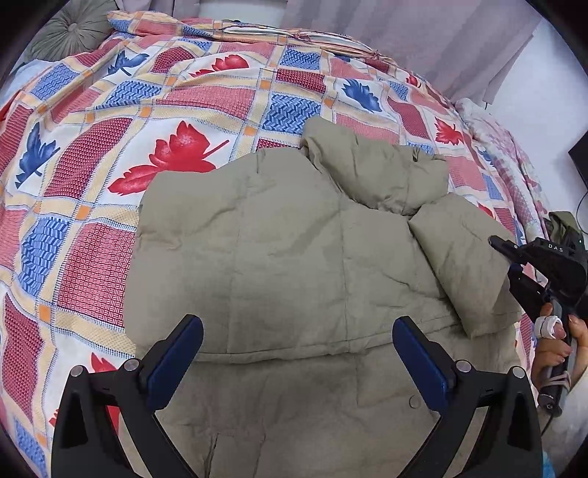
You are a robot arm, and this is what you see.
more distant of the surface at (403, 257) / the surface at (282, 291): surface at (403, 257)
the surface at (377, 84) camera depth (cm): 42
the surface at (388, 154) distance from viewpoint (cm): 28
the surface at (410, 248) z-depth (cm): 24
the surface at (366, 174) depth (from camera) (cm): 25
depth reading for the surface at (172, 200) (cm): 18
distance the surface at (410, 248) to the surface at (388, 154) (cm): 14
